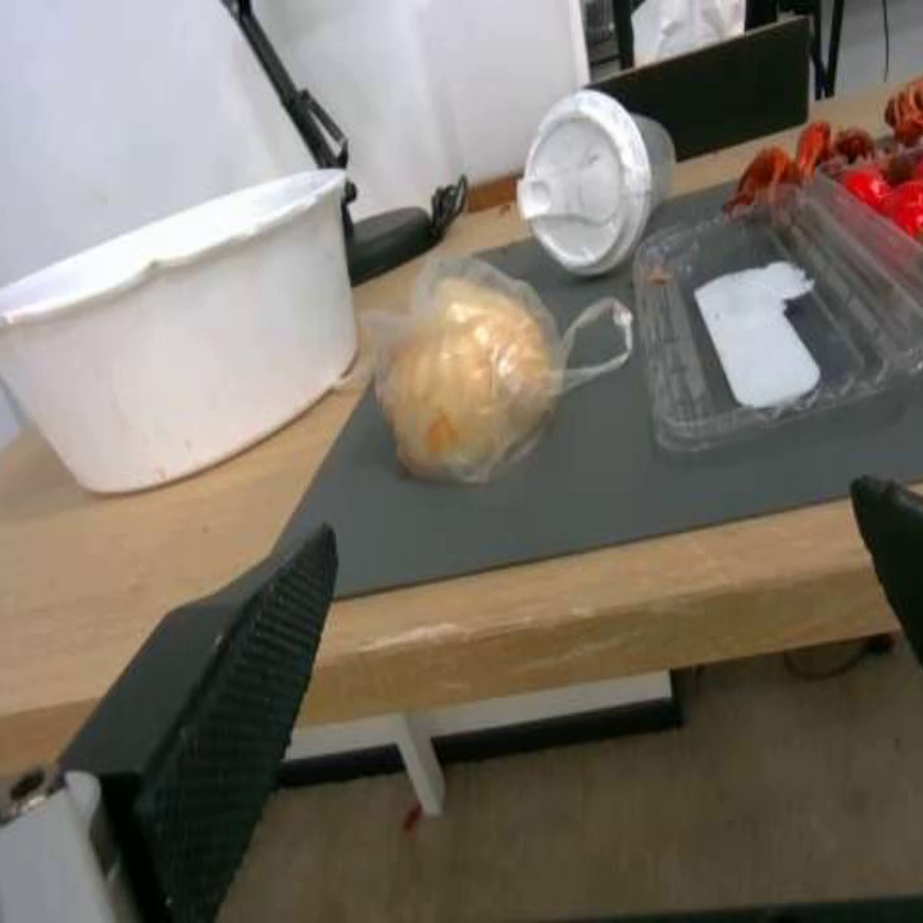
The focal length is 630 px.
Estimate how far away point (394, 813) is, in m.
1.18
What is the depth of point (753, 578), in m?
0.19
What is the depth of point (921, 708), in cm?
106.9
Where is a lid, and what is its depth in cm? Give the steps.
Location: (587, 183)
Opposite edges: (527, 159), (650, 206)
Size in pixels = √((650 - 527)² + (206 - 159)²) = 132 px
Real size ≈ 8.7 cm
Depth = focal length · real size / size in pixels = 630 · 8.7 / 132 = 41.5 cm
